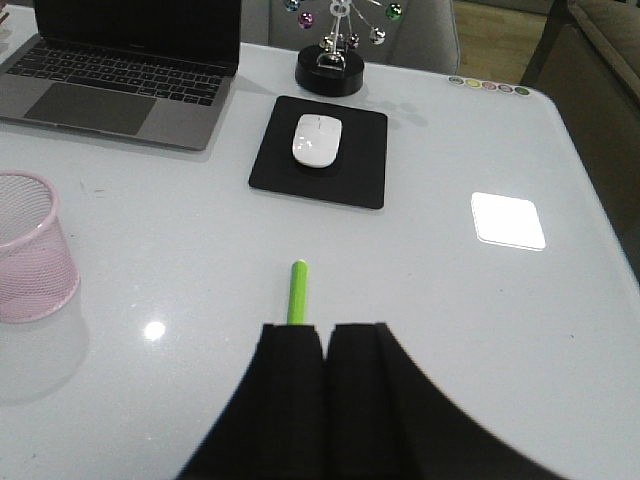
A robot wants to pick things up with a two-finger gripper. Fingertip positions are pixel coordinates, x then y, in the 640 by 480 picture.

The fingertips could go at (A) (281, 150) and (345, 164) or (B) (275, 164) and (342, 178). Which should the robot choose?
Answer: A

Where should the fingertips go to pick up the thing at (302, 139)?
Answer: [[286, 141], [345, 152]]

